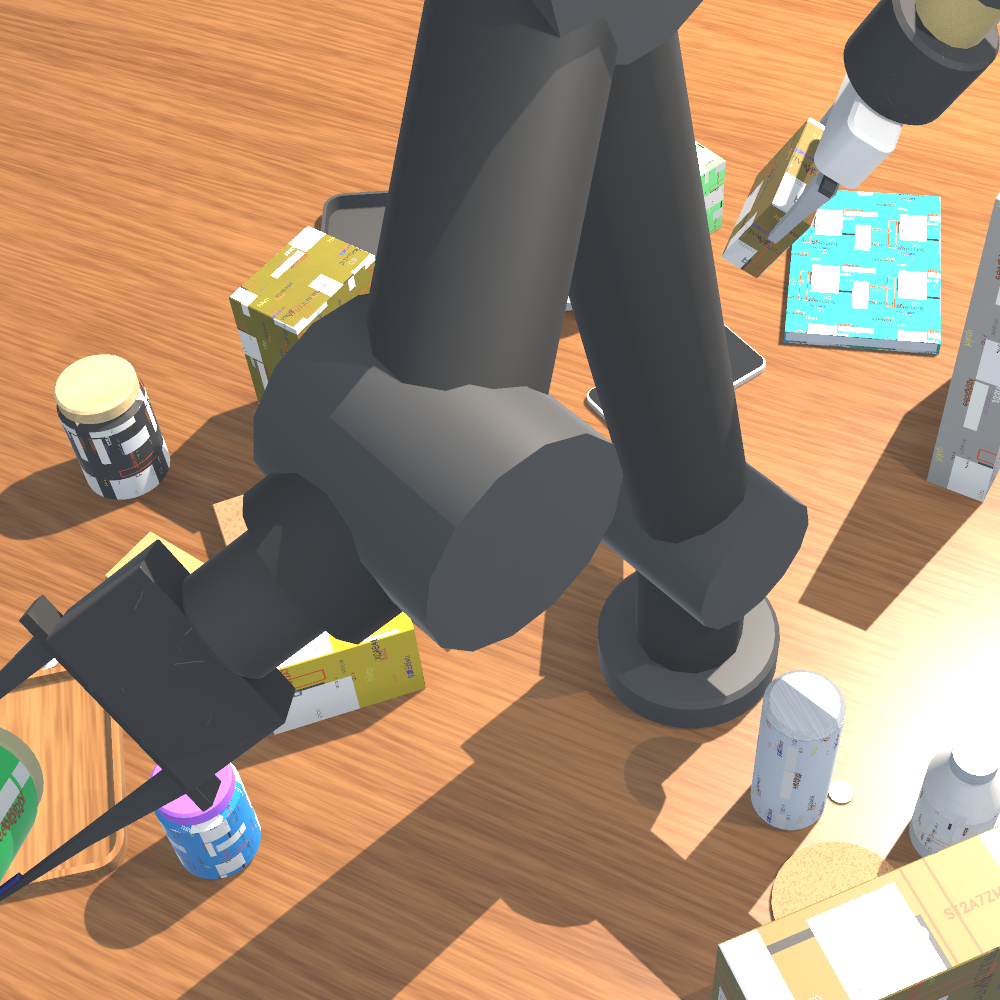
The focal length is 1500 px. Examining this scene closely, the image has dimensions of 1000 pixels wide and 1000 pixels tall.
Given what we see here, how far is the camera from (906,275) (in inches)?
54.25

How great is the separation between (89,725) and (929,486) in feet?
2.298

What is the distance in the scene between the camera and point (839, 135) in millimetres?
890

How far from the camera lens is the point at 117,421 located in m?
1.217

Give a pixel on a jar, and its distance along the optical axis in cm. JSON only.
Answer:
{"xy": [111, 426], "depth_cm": 121.6}

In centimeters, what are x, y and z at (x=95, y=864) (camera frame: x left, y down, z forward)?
(28.7, 25.8, 106.2)

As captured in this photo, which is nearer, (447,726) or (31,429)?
(447,726)

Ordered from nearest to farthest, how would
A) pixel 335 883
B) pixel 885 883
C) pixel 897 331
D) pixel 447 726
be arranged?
pixel 885 883 < pixel 335 883 < pixel 447 726 < pixel 897 331

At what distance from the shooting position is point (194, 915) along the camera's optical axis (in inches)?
41.25

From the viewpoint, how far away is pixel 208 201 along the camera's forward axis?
5.027ft

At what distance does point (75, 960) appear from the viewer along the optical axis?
103.3cm

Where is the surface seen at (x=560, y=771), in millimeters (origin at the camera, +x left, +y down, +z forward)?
(-44, 199, 1099)

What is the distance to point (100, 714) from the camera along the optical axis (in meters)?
1.152

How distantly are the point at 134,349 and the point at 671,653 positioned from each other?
618 mm

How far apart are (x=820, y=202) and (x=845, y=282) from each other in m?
0.460

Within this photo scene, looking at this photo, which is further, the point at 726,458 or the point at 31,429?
the point at 31,429

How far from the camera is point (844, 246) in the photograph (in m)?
1.408

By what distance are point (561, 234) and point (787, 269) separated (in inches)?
34.50
